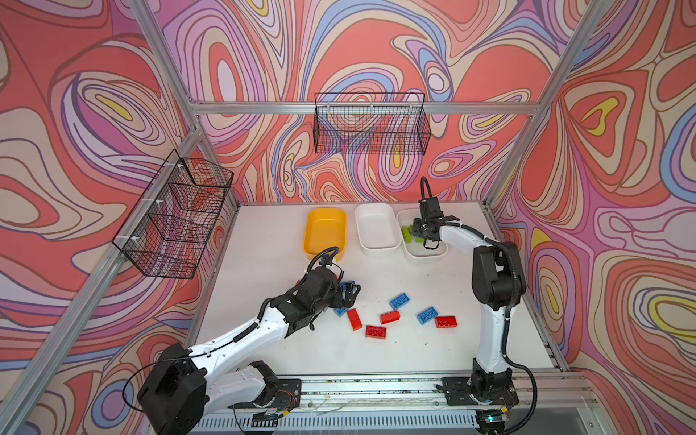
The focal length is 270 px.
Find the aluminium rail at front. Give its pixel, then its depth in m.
(356, 404), 0.736 m
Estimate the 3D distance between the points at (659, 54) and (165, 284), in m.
1.383
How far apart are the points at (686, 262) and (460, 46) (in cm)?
77.0
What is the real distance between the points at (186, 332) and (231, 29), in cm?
96.5
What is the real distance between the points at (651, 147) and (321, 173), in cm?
98.6
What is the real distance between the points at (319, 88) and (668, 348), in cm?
112.7
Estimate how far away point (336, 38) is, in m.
0.807
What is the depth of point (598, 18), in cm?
73.0
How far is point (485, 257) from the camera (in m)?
0.575
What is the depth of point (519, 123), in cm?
99.5
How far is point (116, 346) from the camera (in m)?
0.634
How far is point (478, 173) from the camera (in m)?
1.175
